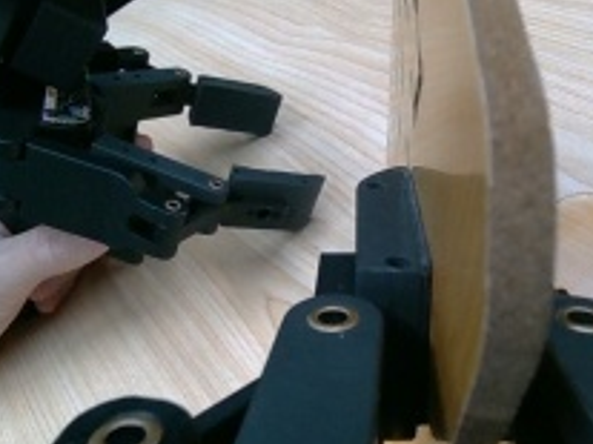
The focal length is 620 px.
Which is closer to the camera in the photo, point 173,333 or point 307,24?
point 173,333

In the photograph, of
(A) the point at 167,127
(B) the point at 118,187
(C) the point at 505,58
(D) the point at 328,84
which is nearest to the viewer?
(C) the point at 505,58

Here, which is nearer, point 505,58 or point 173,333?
point 505,58

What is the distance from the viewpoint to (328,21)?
35.8 centimetres

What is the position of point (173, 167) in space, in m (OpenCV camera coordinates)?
(-0.043, -0.019, 0.226)

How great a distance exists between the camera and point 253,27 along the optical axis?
387 mm

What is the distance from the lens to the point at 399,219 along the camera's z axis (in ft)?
0.317

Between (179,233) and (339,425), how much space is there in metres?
0.166

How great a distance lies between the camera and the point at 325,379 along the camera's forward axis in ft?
0.215

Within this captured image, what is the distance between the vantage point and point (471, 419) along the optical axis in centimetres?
6.3

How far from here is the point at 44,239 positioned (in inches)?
9.41

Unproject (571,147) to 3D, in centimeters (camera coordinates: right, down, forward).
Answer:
(10.8, -2.9, 23.2)

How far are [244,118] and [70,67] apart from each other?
101 mm

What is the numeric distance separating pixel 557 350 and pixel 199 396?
180mm

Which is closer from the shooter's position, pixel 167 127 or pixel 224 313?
pixel 224 313

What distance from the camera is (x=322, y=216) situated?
0.863 feet

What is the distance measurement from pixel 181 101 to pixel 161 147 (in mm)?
59

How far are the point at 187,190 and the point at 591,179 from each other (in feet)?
0.483

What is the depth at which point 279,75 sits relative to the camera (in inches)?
13.45

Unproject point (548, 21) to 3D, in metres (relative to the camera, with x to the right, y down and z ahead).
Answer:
(0.121, -0.096, 0.283)

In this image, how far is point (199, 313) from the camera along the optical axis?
25.6 cm

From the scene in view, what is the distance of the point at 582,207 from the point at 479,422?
167 millimetres

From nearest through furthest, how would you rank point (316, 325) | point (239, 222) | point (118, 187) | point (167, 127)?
1. point (316, 325)
2. point (118, 187)
3. point (239, 222)
4. point (167, 127)
